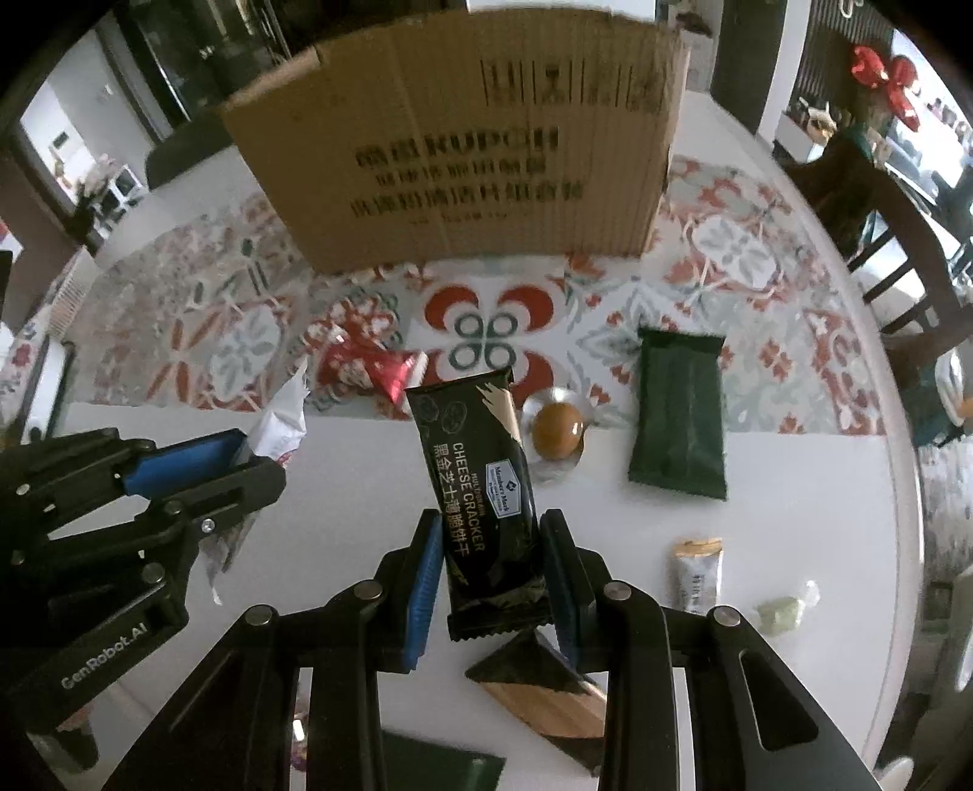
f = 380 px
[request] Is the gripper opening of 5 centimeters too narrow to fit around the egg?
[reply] No
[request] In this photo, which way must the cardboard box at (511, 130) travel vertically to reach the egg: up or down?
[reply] down
